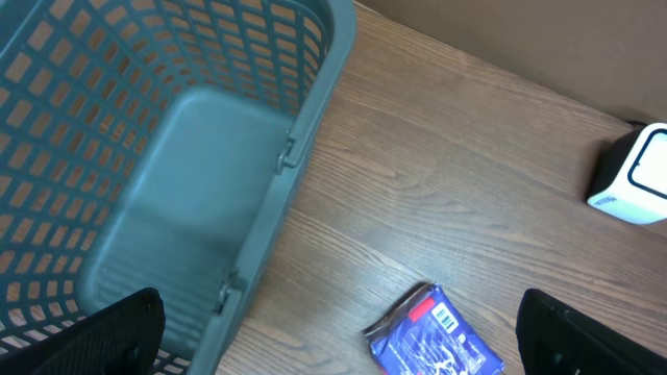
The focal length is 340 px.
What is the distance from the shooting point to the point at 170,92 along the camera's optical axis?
0.506 metres

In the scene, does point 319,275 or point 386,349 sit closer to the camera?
point 386,349

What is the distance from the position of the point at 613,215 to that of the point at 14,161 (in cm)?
77.2

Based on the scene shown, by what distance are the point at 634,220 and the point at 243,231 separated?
58.2 centimetres

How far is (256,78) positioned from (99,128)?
0.658 feet

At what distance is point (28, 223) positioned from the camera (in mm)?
377

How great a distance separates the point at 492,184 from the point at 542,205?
3.25 inches

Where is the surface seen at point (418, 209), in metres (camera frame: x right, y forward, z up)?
(0.127, 0.519, -0.032)

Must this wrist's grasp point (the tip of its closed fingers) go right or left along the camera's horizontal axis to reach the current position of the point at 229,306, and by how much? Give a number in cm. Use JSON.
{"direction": "left", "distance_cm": 5.8}

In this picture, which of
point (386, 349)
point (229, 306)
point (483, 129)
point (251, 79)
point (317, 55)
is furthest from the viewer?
point (483, 129)

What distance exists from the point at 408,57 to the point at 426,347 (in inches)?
17.89

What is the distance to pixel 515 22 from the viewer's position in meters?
0.503

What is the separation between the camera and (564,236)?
1.676 ft

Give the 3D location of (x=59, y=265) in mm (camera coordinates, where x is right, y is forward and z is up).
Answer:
(-351, 426, -97)

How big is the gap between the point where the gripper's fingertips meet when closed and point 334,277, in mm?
409

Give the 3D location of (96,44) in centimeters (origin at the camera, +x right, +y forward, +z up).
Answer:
(-24.8, 34.7, 15.0)

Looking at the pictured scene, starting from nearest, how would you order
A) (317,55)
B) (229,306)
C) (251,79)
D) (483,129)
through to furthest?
(229,306) < (317,55) < (251,79) < (483,129)

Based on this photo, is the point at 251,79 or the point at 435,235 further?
the point at 435,235

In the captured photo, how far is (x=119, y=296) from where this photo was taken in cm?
46.5

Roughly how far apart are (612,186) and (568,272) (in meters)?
0.137

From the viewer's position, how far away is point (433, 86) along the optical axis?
1.869 feet

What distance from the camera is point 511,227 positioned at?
1.685 feet

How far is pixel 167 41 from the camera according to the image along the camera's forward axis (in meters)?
0.423

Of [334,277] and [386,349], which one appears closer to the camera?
[386,349]

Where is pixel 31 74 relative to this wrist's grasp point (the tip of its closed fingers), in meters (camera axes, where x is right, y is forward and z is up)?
(-0.268, 0.202, 0.135)

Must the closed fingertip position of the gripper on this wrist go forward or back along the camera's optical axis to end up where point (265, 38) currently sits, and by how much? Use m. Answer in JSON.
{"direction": "forward", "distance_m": 0.259}

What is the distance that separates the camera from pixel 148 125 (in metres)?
0.492
